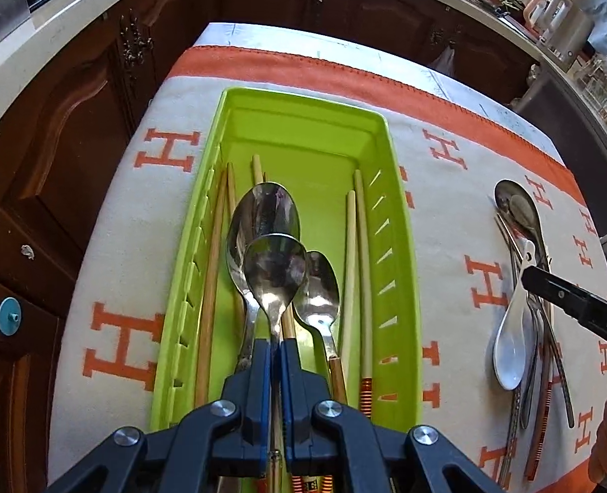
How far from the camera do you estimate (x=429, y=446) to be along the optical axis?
2.38 inches

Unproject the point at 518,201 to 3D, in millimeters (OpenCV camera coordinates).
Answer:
(216, -49, 250)

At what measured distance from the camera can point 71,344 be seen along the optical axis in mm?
135

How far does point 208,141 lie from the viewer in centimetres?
16.3

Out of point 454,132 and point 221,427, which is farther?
point 454,132

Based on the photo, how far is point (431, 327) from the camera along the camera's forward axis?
0.634 ft

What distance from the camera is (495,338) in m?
0.202

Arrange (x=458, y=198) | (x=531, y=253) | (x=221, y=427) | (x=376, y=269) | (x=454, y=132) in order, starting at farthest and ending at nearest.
(x=454, y=132), (x=458, y=198), (x=531, y=253), (x=376, y=269), (x=221, y=427)

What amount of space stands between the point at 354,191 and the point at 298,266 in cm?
11.2

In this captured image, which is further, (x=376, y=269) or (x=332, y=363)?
(x=376, y=269)

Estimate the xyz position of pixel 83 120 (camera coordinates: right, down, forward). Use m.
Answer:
(-0.269, -0.168, 0.292)

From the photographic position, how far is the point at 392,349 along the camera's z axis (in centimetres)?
15.1

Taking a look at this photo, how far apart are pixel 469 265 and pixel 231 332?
0.191m

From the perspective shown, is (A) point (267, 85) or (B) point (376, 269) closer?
(B) point (376, 269)

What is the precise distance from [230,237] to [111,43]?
385 mm

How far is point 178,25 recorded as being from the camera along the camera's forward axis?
55.0 centimetres

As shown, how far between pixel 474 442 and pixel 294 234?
0.191 m

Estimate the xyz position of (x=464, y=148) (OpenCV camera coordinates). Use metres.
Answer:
(0.186, -0.114, 0.307)

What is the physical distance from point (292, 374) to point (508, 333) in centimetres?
20.3

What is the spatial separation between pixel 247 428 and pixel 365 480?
35mm

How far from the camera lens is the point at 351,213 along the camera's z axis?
0.213m

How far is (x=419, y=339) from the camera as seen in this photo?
0.135 m

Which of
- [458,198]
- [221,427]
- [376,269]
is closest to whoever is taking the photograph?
[221,427]
